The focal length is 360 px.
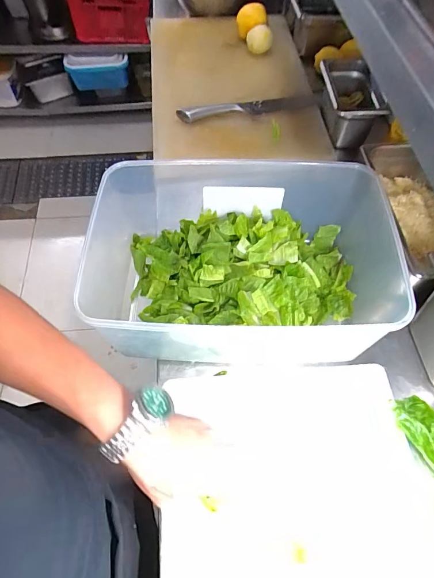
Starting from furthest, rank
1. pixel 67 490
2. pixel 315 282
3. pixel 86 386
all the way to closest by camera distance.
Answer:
pixel 315 282, pixel 86 386, pixel 67 490

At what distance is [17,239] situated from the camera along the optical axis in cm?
175.3

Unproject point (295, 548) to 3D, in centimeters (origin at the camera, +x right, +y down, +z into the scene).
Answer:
(8.6, 28.3, 39.7)

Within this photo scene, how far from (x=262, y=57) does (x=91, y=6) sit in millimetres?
1167

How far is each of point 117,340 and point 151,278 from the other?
0.374 ft

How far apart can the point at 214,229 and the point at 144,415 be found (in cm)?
31.3

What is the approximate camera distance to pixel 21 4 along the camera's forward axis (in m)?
1.720

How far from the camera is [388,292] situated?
55.4 cm

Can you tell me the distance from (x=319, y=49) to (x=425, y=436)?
2.702 feet

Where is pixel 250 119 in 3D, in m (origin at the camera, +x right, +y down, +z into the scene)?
(0.070, -0.353, 0.759)

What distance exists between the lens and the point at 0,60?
1815 mm

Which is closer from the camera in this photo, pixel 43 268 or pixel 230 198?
pixel 230 198

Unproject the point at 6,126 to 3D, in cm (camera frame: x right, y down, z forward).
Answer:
(-121.0, -93.3, 209.4)

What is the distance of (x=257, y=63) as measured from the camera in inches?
35.51

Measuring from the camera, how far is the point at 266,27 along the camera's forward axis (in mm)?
817

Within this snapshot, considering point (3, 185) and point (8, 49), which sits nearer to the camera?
point (8, 49)

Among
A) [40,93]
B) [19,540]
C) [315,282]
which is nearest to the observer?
[19,540]

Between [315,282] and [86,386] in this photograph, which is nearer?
[86,386]

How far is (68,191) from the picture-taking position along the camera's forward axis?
1915 millimetres

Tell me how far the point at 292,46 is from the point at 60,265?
1354 mm

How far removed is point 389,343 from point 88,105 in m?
2.060

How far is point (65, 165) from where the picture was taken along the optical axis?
6.307 ft

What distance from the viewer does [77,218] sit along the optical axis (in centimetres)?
177.2
